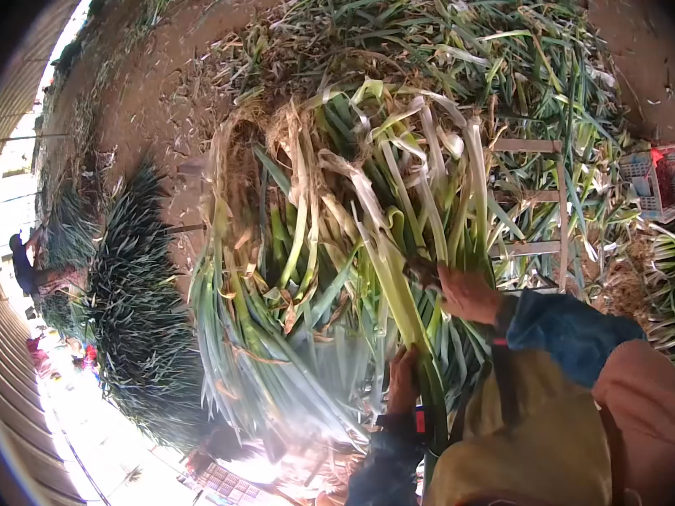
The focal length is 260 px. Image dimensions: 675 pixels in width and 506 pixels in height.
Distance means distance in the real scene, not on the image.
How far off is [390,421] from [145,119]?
2329 mm

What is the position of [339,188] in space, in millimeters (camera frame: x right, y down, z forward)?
(3, -160, 628)

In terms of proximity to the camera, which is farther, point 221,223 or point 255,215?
point 255,215

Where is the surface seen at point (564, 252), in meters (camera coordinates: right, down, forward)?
(0.769, -0.009, 0.631)

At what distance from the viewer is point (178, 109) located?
132.2 cm

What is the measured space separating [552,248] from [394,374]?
27.42 inches

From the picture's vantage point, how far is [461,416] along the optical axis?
0.399 meters

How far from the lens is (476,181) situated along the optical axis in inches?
22.20

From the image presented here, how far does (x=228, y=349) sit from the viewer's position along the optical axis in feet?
1.925

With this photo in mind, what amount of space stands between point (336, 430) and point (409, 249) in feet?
1.800

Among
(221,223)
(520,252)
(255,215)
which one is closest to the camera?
(221,223)

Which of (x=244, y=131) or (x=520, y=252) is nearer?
(x=244, y=131)

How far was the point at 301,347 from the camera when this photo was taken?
612 mm

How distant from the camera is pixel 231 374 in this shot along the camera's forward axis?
61.0 centimetres

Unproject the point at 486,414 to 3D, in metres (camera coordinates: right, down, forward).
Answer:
(0.253, 0.281, 0.329)

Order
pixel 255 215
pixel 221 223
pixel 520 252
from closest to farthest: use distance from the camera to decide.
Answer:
1. pixel 221 223
2. pixel 255 215
3. pixel 520 252

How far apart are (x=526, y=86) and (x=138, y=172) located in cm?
236.6

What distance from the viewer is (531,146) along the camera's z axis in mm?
642

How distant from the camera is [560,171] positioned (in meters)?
0.578

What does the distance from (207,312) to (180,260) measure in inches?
44.69

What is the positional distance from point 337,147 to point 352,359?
53.9 cm

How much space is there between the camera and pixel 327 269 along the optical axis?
1.968 feet
